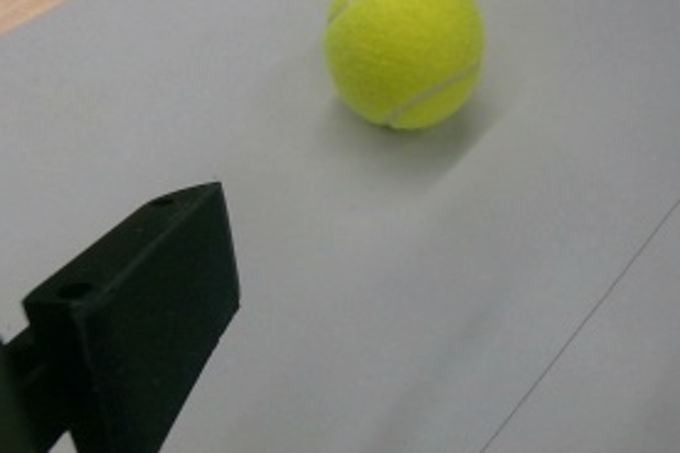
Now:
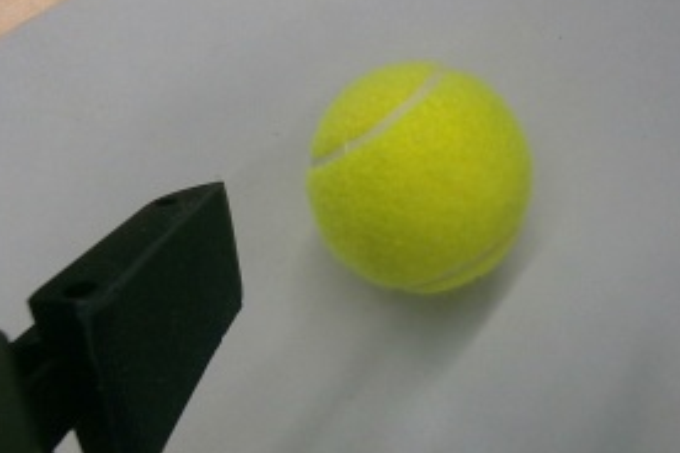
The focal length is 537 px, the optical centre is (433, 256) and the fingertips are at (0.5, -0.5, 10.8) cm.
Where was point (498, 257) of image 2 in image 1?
[462, 94]
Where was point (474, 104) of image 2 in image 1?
out of view
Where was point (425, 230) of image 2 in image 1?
[402, 51]
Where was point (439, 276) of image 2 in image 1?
[416, 97]
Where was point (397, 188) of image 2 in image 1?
[384, 22]
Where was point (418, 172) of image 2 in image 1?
[398, 10]
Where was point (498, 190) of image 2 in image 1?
[454, 29]
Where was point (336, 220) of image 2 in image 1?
[343, 54]
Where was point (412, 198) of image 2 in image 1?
[394, 28]
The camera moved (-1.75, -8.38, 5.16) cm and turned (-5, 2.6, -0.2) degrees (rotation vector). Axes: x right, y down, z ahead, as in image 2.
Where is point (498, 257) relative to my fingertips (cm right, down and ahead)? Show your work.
Match in image 1: (462, 94)
Lens distortion: small
Corrected for the turn = (462, 94) rotated by (5, -2.6, 0.2) degrees = (439, 42)
Parallax in y = 42 - 257 = -215 px
Pixels from centre = 42 - 256 = -214 px
Depth = (focal length * move down - pixels from centre * move ahead) / parallax = (537 * (-8.38) - (-214) * 5.16) / (-215) = (-4500.06 - (-1104.24)) / (-215) = -3395.82 / (-215) = 15.8 cm
Right of the camera = (x - centre x) * depth / focal length = (498 - 433) * 15.8 / 537 = 1.9 cm
Down from the camera = (y - centre y) * depth / focal length = (257 - 256) * 15.8 / 537 = 0.0 cm
Offset = (right, down, depth) - fingertips = (1.9, 0.0, 15.8) - (0.5, -0.5, 10.8) = (1.4, 0.5, 5.0) cm
Is that point where the fingertips would close? no
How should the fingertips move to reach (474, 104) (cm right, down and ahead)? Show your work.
Match in image 1: out of view, so can't triangulate
Estimated depth ≈ 13.8 cm
Right of the camera = (x - centre x) * depth / focal length = (474 - 433) * 13.8 / 537 = 1.1 cm
Down from the camera = (y - centre y) * depth / focal length = (104 - 256) * 13.8 / 537 = -3.9 cm
Offset = (right, down, depth) - fingertips = (1.1, -3.9, 13.8) - (0.5, -0.5, 10.8) = (0.6, -3.4, 3.0) cm
Is that point where the fingertips would close? no
